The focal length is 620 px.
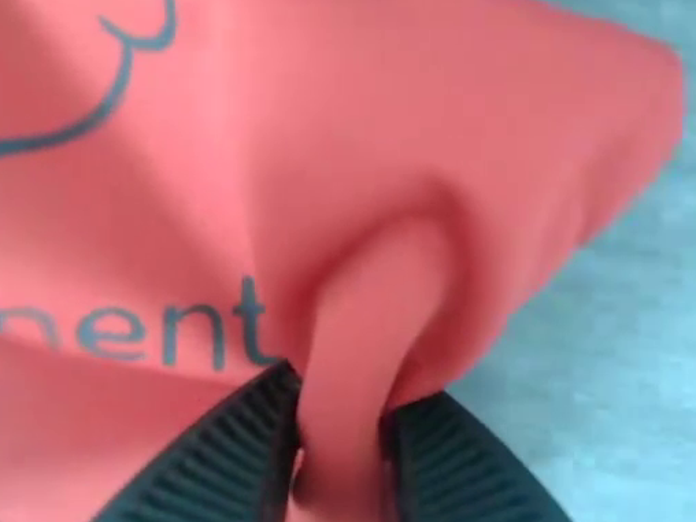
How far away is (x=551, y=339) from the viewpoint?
0.14 metres

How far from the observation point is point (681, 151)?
0.404 ft

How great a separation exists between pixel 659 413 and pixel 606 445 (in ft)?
0.05

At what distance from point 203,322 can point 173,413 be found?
0.085ft

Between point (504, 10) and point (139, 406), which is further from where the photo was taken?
point (139, 406)

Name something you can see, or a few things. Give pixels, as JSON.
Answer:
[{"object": "red shirt", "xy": [281, 187]}]

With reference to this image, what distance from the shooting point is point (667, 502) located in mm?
161

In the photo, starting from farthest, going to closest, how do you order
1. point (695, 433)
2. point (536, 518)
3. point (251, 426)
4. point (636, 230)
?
point (695, 433) > point (636, 230) > point (251, 426) > point (536, 518)

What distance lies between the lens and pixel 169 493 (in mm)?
90

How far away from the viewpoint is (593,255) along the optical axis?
0.442 feet

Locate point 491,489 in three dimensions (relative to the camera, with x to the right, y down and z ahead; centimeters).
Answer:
(2.1, 3.4, 9.1)

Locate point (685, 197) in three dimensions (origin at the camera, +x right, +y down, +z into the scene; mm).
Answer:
(72, -13, 128)

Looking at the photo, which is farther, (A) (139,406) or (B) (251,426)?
(A) (139,406)

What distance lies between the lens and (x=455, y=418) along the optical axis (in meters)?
0.11

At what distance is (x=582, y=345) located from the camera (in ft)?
0.48

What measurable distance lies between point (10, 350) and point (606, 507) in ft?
0.52

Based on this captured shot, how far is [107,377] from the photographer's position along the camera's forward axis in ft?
0.50

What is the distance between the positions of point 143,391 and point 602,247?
0.11 meters
